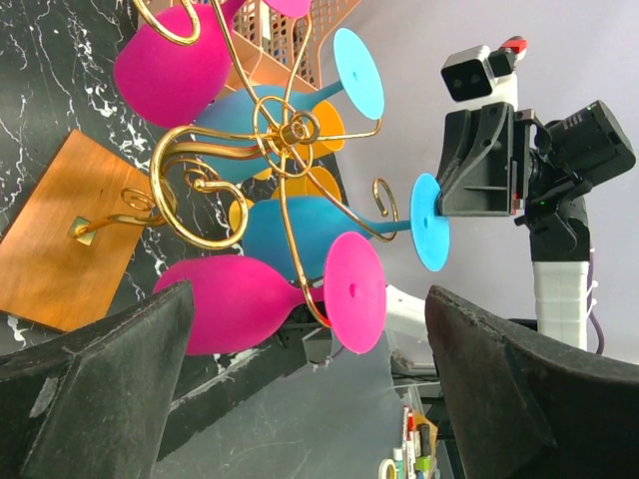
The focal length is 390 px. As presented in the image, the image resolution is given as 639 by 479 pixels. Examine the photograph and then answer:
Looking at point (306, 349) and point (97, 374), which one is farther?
point (306, 349)

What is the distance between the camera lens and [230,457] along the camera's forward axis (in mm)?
542

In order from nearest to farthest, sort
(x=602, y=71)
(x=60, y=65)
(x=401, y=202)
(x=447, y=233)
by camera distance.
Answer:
(x=447, y=233) < (x=60, y=65) < (x=602, y=71) < (x=401, y=202)

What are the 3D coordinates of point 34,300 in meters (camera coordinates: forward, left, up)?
(0.380, 0.273, -0.058)

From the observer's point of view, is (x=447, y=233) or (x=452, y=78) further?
(x=452, y=78)

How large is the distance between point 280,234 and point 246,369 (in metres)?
0.322

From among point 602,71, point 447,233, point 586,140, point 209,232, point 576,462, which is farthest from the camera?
point 602,71

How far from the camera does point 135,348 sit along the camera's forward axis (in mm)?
101

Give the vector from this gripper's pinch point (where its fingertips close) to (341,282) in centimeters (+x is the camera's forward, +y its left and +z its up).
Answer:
(8.6, -2.0, -0.5)

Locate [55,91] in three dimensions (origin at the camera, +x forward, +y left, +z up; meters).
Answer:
(0.452, 0.300, 0.177)

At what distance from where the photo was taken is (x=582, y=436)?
0.203 feet

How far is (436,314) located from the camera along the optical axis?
0.133 meters

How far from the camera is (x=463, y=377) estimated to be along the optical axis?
0.109 metres

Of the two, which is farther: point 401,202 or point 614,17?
point 401,202

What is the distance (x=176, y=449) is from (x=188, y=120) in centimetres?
39.5

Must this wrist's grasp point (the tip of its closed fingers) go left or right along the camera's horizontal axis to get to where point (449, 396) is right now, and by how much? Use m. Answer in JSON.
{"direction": "right", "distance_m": 0.044}

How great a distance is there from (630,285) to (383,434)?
1.828 ft

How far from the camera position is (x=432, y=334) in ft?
0.452

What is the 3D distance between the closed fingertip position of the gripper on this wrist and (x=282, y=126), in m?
0.141

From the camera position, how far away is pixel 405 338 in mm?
951

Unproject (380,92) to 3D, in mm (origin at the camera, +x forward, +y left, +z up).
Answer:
(339, -60, 130)

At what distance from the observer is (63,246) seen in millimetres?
410

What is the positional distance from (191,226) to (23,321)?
0.236 metres

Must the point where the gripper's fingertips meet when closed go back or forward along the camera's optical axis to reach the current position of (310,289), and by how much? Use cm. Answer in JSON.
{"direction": "forward", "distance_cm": 7.5}

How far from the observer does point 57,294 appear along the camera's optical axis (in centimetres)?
39.6

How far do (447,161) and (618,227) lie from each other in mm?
518

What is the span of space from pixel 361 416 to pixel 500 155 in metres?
0.638
